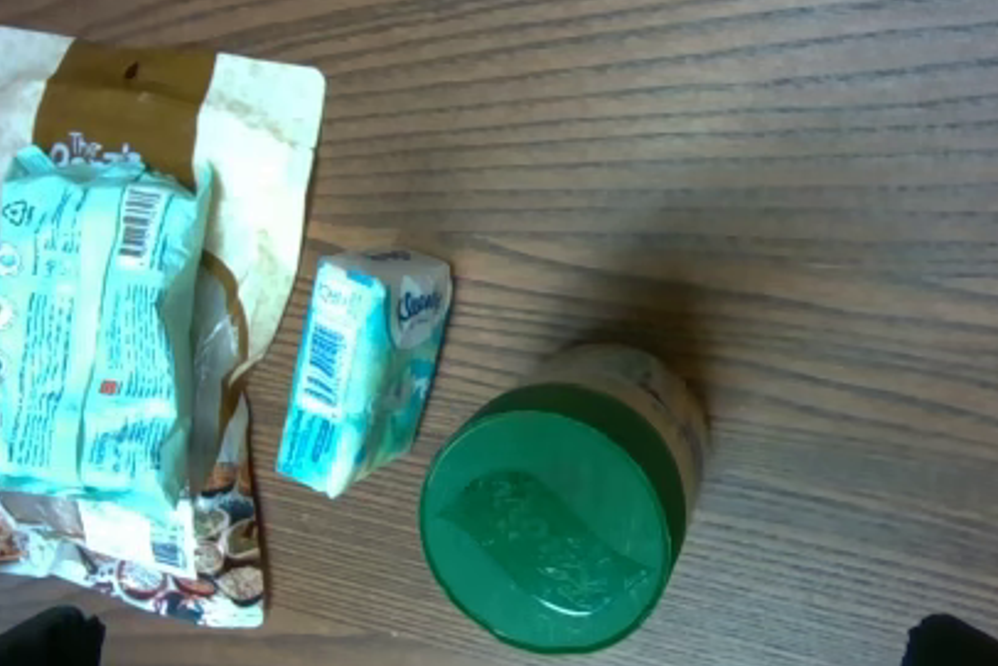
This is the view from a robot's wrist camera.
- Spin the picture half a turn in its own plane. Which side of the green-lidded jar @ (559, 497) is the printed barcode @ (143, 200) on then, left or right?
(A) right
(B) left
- A
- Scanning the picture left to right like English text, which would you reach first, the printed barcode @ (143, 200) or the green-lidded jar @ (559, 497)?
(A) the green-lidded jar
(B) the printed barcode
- B
